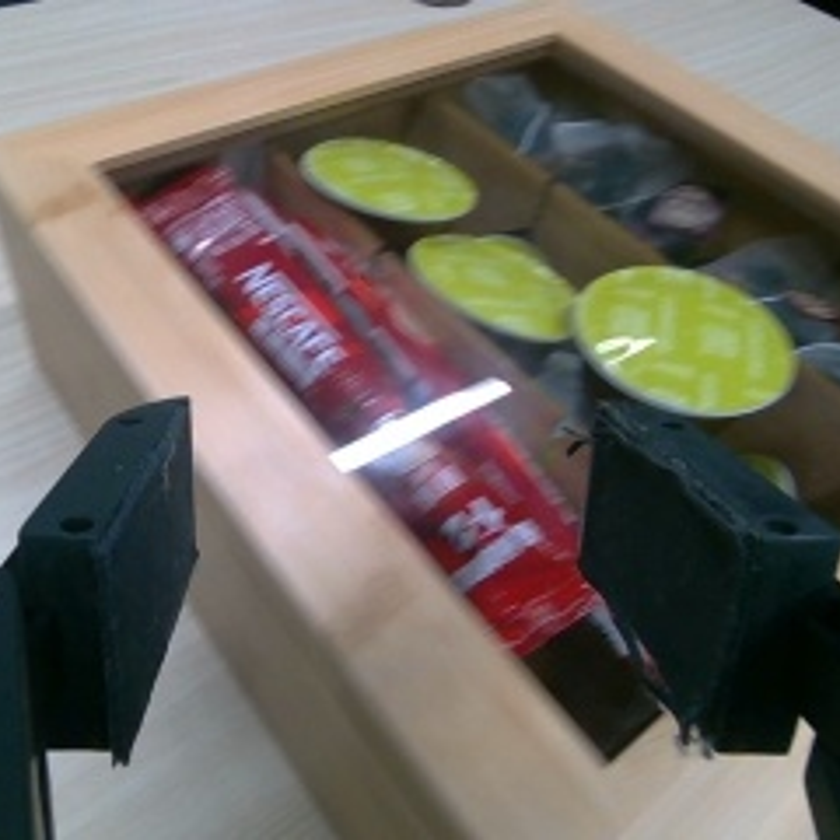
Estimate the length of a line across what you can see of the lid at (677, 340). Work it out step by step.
Real size ~ 5.4 cm
Edge pixels: (575, 306), (791, 378)
Size in pixels = sqrt((791 - 575)**2 + (378 - 306)**2) = 228 px
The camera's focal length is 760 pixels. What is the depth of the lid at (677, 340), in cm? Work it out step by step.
Depth = focal length * real size / size in pixels = 760 * 5.4 / 228 = 18.0 cm
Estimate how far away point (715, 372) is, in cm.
18.2
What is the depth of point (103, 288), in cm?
17.3
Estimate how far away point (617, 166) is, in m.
0.262
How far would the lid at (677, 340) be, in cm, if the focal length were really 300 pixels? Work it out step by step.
Depth = focal length * real size / size in pixels = 300 * 5.4 / 228 = 7.1 cm
